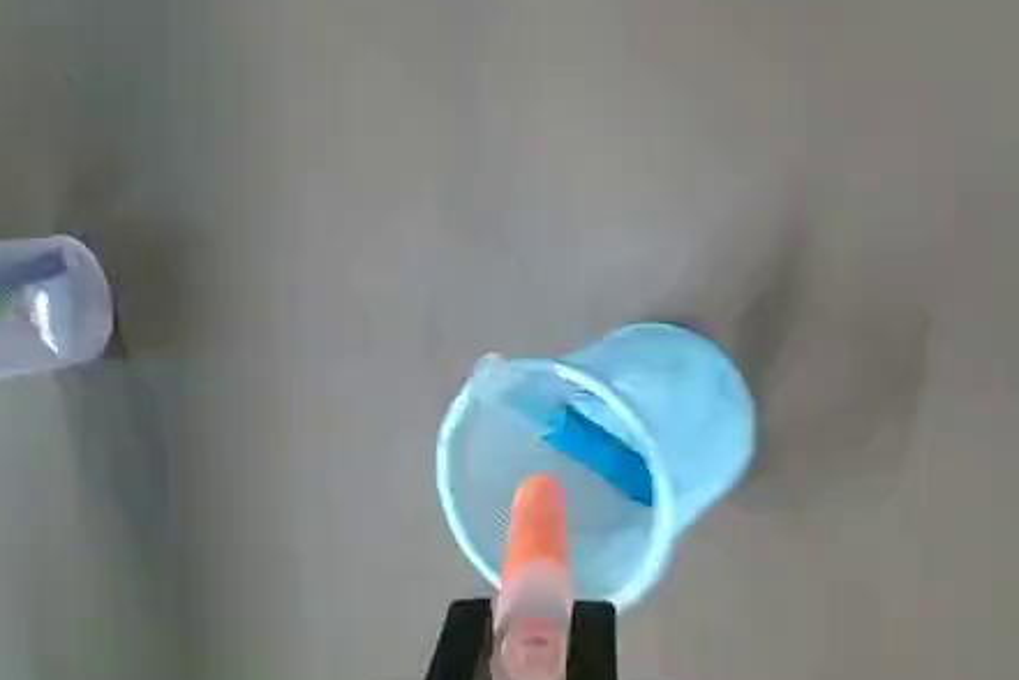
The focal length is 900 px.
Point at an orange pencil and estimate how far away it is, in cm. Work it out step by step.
Position in the image: (530, 567)
Edge pixels: (504, 578), (571, 588)
Span in the image = sqrt((571 - 504)^2 + (588 - 578)^2) = 68 px
Real span ≈ 1.3 cm
Distance from the camera = focal length * real span / span in the image = 900 * 1.3 / 68 = 17.2 cm
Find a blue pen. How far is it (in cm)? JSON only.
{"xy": [590, 442], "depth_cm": 32.1}
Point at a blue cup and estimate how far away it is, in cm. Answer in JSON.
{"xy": [643, 403], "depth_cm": 29.4}
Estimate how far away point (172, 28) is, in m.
0.472
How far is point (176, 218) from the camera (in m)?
0.494
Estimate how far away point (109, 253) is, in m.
0.525
